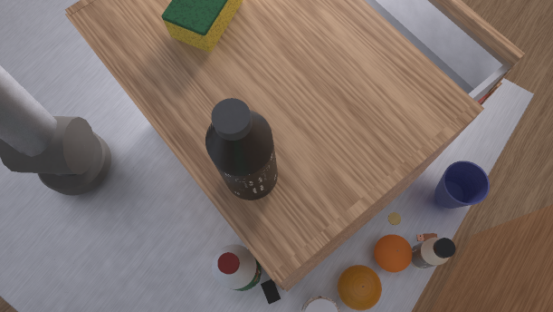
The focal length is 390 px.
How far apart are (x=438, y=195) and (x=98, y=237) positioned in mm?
652

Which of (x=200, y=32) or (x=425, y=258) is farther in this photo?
(x=425, y=258)

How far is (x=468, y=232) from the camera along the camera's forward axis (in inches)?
63.79

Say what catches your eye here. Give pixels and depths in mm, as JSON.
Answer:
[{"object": "sponge", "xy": [204, 6], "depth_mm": 473}, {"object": "bottle", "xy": [236, 268], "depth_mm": 555}]

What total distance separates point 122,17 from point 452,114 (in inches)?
16.88

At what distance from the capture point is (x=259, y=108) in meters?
0.47

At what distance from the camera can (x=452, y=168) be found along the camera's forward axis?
70.8 centimetres

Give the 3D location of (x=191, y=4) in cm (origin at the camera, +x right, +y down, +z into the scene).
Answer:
(-10.0, -17.8, 47.6)

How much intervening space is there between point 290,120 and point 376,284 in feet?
1.15

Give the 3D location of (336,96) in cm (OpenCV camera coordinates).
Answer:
(7.1, -7.0, 46.8)

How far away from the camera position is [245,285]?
60.5cm

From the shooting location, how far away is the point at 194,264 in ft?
2.40

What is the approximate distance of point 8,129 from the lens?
0.60m

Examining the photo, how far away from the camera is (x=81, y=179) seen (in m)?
0.77

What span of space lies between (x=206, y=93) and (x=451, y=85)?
29.2cm

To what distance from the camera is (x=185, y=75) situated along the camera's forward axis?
487 millimetres
